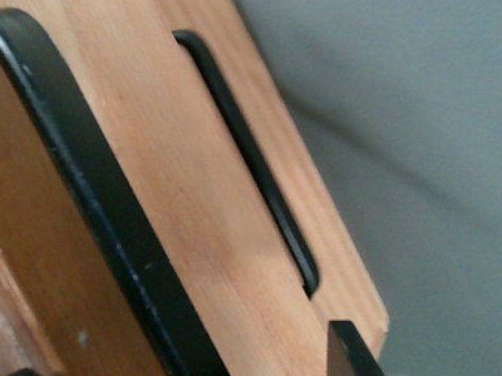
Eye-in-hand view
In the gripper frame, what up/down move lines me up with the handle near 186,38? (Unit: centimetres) 10.6 cm up
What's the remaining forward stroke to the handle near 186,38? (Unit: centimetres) 11.7 cm
